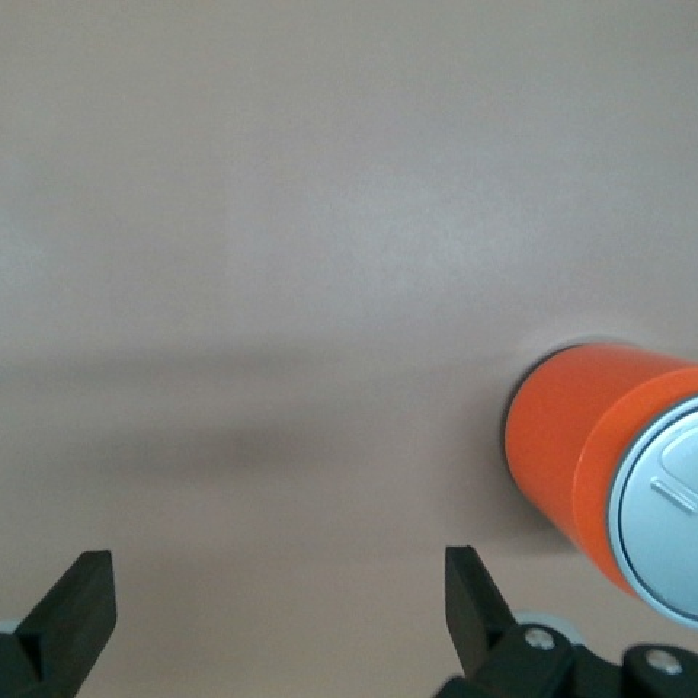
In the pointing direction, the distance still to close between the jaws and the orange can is 19.1cm.
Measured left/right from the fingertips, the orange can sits 22.3cm right.
